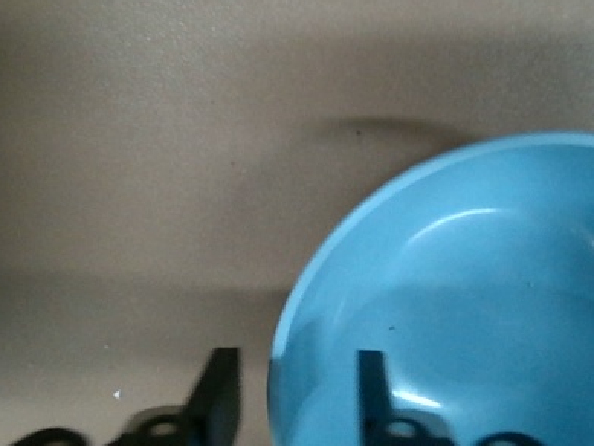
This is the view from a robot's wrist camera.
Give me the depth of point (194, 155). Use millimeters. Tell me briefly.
Approximately 187 millimetres.
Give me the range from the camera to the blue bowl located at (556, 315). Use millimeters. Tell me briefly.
The camera is 189 millimetres from the blue bowl located at (556, 315).
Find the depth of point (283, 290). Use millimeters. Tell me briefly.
About 199 millimetres.
